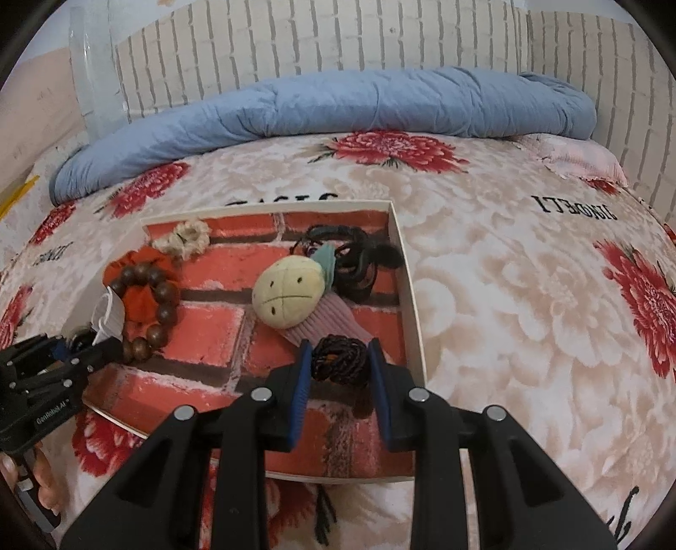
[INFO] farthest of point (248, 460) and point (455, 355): point (455, 355)
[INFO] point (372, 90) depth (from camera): 507 mm
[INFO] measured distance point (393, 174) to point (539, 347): 282 mm
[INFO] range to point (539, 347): 153 mm
